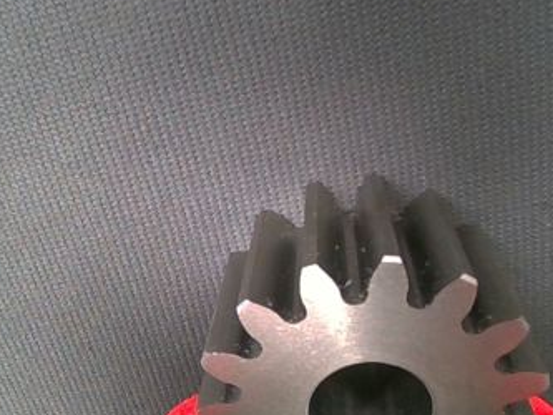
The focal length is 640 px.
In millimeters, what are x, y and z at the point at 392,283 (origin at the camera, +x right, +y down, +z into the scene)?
(12, 8, 68)

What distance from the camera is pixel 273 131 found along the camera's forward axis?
8.6 cm

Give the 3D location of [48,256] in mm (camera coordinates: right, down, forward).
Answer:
(-34, 7, 96)

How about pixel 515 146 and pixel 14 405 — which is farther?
pixel 14 405

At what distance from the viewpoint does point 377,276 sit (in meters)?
0.068

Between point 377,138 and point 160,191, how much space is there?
0.031m

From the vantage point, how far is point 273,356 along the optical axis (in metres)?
0.072

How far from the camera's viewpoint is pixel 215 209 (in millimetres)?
91

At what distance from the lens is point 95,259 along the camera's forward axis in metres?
0.095

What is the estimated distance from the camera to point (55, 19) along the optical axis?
8.3 centimetres

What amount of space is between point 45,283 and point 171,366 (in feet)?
0.076

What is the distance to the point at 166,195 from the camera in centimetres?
9.1

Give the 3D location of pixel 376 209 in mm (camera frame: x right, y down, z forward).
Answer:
(12, 0, 80)

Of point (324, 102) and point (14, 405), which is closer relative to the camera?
point (324, 102)

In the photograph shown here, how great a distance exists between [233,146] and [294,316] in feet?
0.088

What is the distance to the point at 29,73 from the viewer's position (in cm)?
8.5

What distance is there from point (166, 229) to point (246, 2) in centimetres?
3.3

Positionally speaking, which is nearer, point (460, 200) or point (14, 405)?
point (460, 200)

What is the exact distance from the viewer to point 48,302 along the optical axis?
99 millimetres
